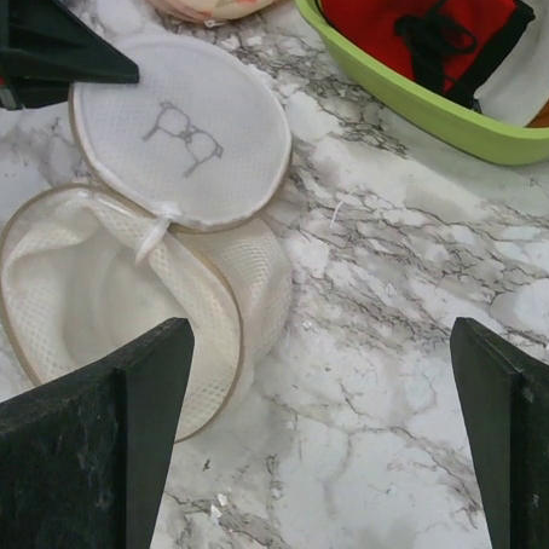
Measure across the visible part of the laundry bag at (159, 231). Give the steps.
Real size ≈ 16.5 cm
Endpoints: (66, 186), (290, 294)
Size in the image = sqrt((290 - 66)^2 + (294 - 186)^2) = 249 px
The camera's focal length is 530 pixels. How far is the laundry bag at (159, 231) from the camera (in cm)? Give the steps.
Depth = focal length * real size / size in the image = 530 * 16.5 / 249 = 35.1 cm
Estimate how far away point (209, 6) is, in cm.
49.1
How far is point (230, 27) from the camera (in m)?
0.520
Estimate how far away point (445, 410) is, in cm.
36.4
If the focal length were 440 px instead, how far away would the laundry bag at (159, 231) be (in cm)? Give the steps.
Depth = focal length * real size / size in the image = 440 * 16.5 / 249 = 29.2 cm
